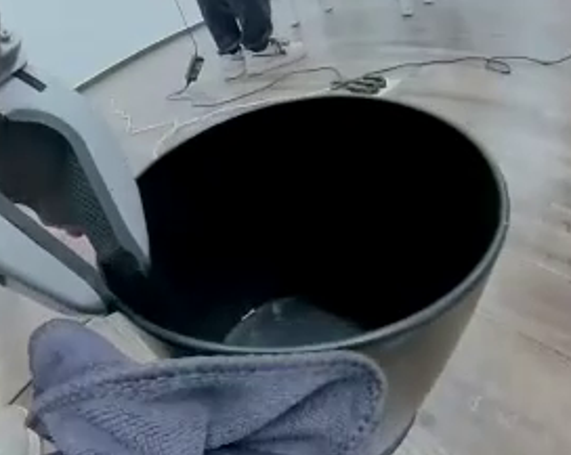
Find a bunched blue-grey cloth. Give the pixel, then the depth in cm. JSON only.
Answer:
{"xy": [192, 403], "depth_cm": 7.5}

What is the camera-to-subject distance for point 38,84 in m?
0.12

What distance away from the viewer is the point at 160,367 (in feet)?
0.23

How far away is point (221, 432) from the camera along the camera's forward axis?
76 mm

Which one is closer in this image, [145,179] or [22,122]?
[22,122]

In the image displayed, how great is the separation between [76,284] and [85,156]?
61 millimetres

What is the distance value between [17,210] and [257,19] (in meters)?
1.39

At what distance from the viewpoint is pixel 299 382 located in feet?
0.29

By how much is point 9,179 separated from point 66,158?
0.139ft

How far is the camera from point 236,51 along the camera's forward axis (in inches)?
52.78

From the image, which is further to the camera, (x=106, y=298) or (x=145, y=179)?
(x=145, y=179)

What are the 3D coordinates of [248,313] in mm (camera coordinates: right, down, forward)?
(-30, 75, 277)

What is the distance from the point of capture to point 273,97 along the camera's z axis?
1.05 metres

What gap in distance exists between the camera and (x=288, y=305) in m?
0.29

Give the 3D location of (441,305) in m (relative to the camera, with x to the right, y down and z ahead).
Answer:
(0.064, 0.028, 0.129)

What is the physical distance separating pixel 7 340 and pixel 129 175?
57.4 centimetres

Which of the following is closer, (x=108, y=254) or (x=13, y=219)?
(x=13, y=219)

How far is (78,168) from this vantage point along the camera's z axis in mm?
125
